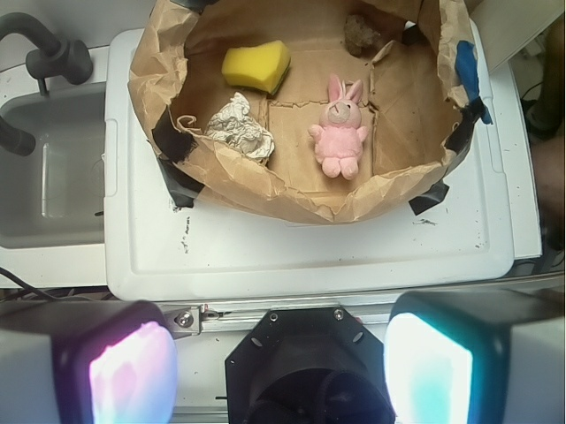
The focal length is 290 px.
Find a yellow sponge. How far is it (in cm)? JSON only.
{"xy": [258, 66], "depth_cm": 26.5}
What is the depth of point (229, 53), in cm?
27.1
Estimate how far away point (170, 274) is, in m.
0.288
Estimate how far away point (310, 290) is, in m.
0.281
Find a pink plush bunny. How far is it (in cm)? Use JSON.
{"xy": [339, 136], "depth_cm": 25.8}
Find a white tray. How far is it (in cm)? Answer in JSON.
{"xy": [205, 252], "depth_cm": 28.9}
